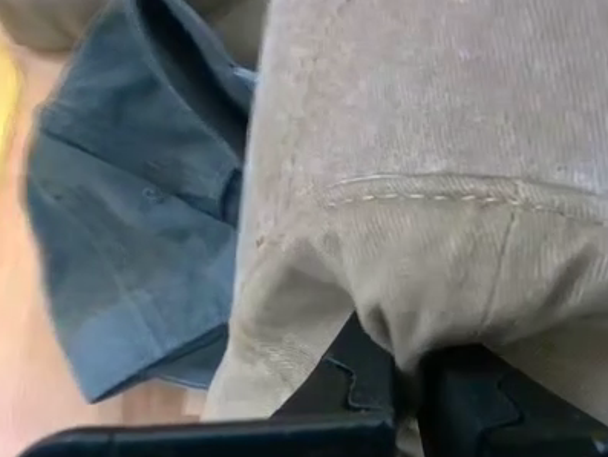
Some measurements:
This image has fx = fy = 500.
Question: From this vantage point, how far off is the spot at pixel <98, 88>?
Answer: 0.276 meters

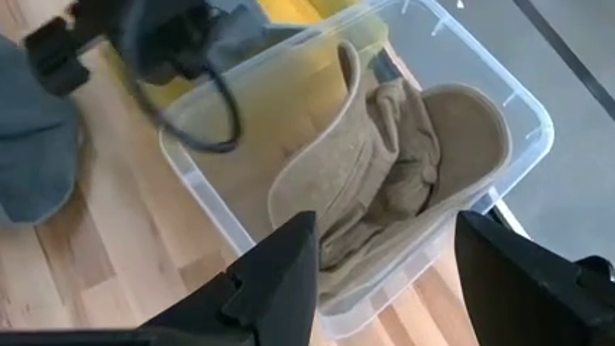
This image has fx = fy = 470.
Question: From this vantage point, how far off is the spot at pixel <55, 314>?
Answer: 0.395 meters

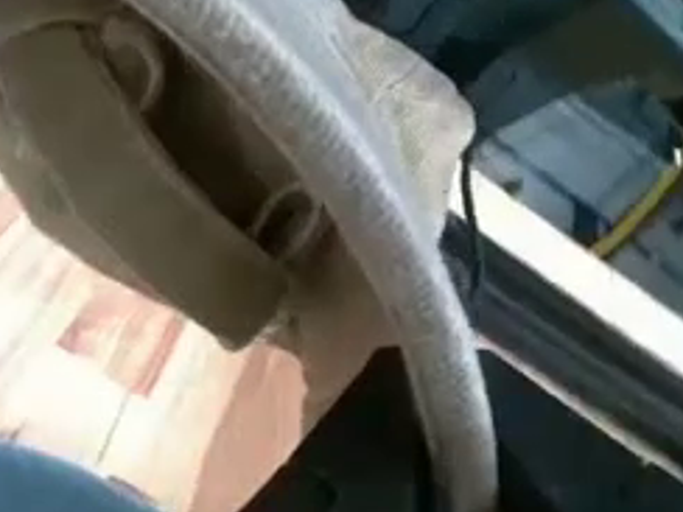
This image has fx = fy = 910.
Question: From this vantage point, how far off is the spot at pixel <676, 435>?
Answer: 0.589 meters

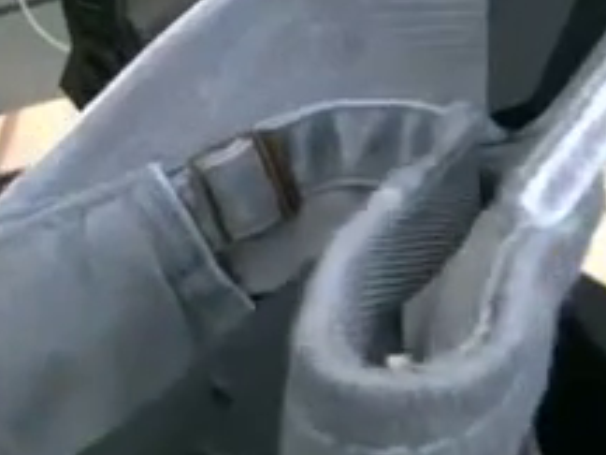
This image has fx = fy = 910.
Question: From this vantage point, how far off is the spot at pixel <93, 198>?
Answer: 0.186 meters

